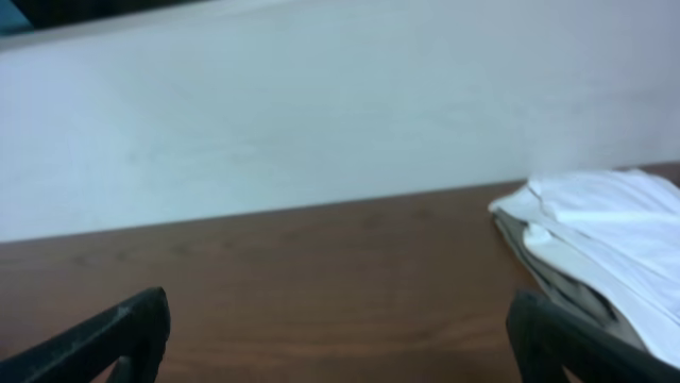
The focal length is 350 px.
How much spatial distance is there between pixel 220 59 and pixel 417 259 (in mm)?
435

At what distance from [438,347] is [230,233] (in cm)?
40.9

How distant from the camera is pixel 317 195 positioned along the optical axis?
0.649 metres

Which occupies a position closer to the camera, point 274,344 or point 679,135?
point 274,344

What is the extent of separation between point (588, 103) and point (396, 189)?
13.86 inches

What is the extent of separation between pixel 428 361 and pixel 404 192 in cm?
35.6

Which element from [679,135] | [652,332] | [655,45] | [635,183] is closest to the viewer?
[652,332]

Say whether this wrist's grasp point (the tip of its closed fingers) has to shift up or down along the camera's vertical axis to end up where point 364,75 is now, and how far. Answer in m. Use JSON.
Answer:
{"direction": "up", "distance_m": 0.221}

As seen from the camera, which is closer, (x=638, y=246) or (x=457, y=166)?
(x=638, y=246)

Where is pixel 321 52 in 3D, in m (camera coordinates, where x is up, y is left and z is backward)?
(0.218, 0.024, -0.547)

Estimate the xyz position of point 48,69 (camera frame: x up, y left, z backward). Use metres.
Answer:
(0.201, 0.483, -0.572)

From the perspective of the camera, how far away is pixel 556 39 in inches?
21.14

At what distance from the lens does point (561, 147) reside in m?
0.610

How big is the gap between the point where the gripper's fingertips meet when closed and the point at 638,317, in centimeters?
31.8

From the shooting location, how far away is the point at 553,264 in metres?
0.368

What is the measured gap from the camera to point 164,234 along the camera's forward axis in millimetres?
651

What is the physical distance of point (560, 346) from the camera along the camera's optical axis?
7.4cm

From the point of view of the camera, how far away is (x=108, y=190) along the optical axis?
0.662 m

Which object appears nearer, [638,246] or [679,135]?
[638,246]

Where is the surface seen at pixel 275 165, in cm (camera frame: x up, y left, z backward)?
(4.4, 11.1, -62.8)

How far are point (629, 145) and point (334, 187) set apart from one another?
531 mm

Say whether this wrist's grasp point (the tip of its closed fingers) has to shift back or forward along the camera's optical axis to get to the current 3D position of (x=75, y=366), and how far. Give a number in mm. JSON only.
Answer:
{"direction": "back", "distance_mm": 32}

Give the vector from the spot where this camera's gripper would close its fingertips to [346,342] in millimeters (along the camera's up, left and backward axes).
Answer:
(-125, -11, -267)

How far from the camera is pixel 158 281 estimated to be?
0.515 metres

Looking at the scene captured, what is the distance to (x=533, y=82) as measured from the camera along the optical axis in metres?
0.565

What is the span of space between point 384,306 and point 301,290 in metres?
0.112

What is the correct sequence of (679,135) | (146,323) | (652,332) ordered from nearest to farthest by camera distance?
(146,323) < (652,332) < (679,135)
